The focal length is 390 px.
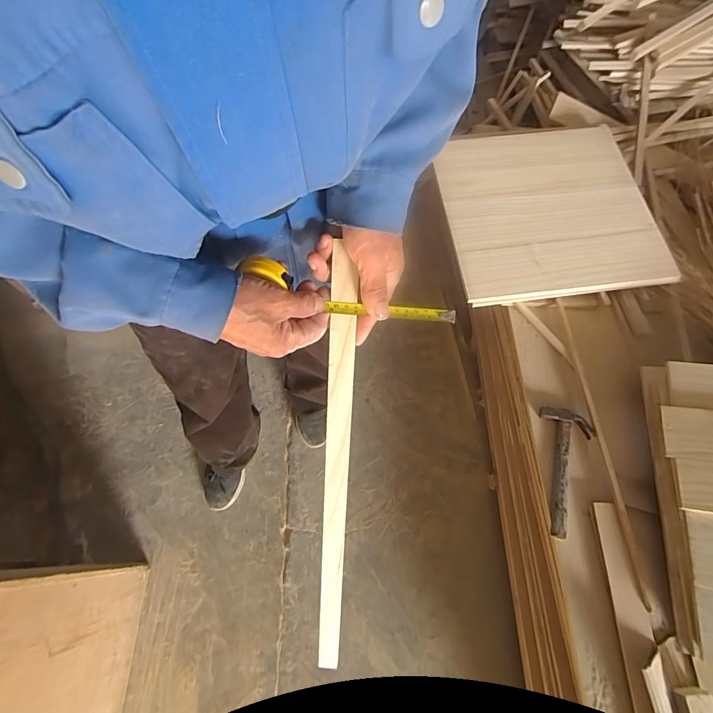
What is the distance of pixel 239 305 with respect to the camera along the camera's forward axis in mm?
327

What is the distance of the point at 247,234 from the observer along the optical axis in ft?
1.267

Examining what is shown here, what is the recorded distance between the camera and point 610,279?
102.5cm

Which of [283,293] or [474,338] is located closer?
[283,293]

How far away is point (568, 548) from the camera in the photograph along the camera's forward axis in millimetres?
838

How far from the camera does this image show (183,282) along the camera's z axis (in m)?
0.308

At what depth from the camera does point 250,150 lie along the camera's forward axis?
0.206 m

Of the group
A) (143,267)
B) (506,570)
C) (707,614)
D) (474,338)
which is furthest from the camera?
(474,338)

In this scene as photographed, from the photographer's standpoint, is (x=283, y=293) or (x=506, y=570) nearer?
(x=283, y=293)

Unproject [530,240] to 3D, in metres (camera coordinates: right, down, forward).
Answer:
(0.487, -0.325, 1.101)

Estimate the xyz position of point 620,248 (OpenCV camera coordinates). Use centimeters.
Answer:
(72.6, -29.5, 107.9)

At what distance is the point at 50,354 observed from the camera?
1.186 m

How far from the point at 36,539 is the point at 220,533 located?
1.446ft

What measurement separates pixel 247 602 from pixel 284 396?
537 millimetres

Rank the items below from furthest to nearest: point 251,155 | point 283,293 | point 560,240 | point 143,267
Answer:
point 560,240, point 283,293, point 143,267, point 251,155

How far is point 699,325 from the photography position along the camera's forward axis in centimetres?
105.2

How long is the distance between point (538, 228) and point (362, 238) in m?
0.965

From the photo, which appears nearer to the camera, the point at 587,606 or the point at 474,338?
the point at 587,606

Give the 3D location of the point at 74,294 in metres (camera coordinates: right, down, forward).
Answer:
(-0.203, -0.044, 0.283)

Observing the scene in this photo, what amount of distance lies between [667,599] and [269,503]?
89.6 cm

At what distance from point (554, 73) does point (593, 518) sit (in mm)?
1516

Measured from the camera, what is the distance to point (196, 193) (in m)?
0.242

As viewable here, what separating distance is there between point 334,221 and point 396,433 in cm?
89.3
